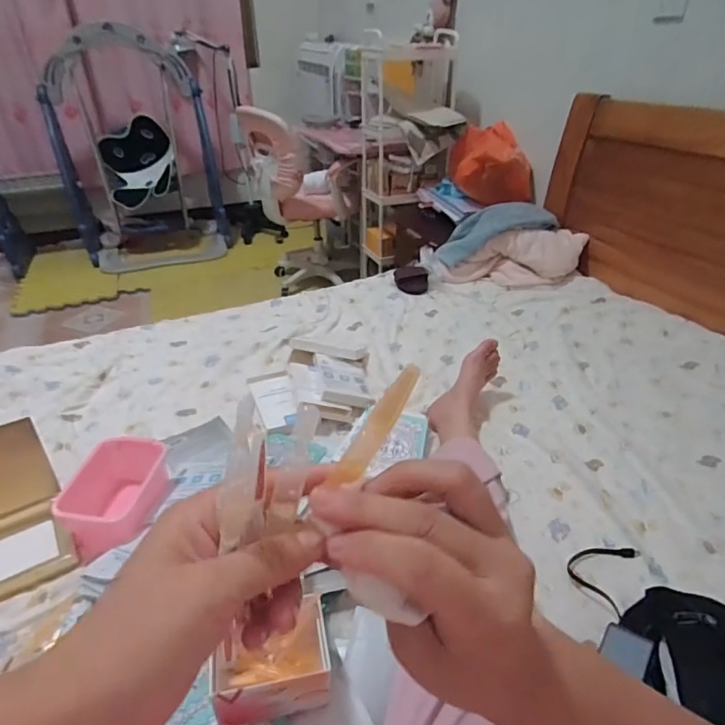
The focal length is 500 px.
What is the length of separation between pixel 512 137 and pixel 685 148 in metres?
0.656

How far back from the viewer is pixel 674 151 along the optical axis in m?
1.298

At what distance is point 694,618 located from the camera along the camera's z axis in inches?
22.50

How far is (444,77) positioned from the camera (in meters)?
2.086

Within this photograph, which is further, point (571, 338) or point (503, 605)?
point (571, 338)

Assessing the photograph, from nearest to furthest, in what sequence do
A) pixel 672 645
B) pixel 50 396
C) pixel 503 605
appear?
1. pixel 503 605
2. pixel 672 645
3. pixel 50 396

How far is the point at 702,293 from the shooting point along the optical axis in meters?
1.271

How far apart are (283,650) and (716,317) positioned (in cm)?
128.1

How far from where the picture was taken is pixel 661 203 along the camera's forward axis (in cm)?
133.5

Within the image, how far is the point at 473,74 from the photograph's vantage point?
193.4 centimetres

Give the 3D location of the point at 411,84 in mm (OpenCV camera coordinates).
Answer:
(211, -1202, 2144)

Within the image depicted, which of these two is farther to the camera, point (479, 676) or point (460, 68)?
point (460, 68)

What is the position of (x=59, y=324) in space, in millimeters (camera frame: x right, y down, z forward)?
(-1415, -180, 2319)

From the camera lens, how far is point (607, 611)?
2.057 feet

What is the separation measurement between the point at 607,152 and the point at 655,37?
28.5 cm

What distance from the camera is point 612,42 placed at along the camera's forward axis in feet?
4.595

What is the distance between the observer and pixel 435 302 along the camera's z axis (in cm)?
139.8

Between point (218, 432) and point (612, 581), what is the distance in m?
0.694

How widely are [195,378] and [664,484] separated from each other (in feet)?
3.011

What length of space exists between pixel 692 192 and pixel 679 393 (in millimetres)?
571

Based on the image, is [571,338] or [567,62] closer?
[571,338]

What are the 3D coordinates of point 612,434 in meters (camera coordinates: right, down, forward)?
(0.462, 0.133, 0.916)

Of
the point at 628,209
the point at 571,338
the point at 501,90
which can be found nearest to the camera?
the point at 571,338
